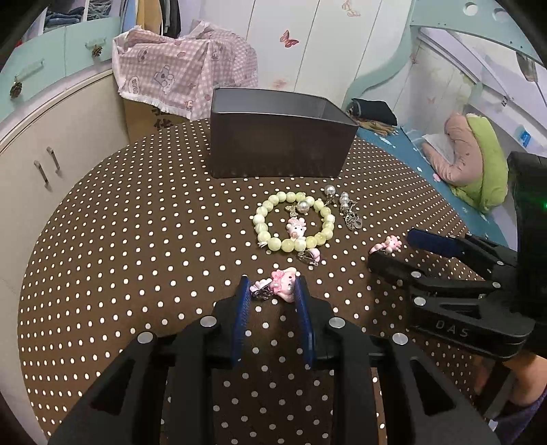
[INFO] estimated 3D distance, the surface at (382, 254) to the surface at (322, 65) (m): 1.548
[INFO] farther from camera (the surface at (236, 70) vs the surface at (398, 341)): surface at (236, 70)
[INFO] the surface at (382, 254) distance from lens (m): 0.146
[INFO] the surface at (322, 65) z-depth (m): 1.130
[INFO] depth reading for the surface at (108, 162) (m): 0.195
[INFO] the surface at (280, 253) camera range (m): 0.158
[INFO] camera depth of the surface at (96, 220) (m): 0.144
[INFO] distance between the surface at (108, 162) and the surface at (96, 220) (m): 0.101
